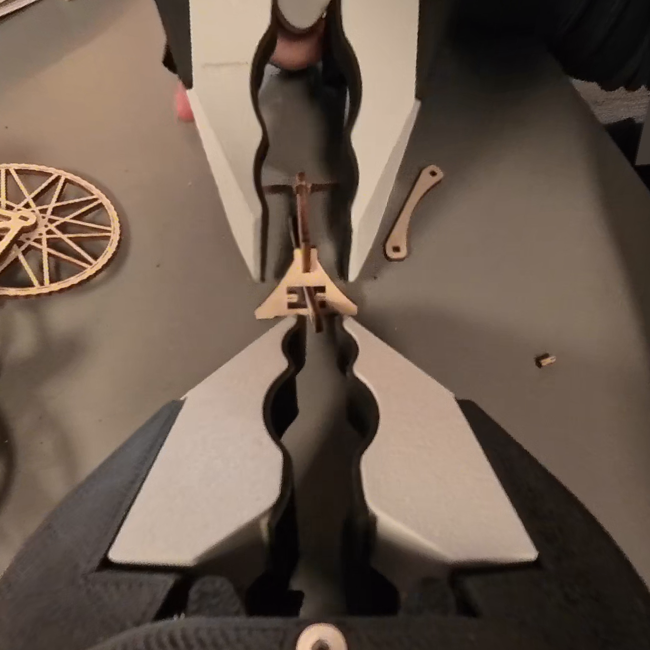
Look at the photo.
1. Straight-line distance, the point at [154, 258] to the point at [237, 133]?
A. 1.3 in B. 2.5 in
B. 2.5 in
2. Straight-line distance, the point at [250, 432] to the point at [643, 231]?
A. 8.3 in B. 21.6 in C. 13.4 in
A. 8.3 in
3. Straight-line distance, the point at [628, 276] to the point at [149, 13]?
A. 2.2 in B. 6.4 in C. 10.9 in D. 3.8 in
C. 10.9 in
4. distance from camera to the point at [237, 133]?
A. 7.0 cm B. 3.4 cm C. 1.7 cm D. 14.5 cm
D. 14.5 cm
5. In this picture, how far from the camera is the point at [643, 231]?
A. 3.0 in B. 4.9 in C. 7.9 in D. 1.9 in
C. 7.9 in
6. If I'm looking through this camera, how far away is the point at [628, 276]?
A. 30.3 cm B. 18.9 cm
B. 18.9 cm
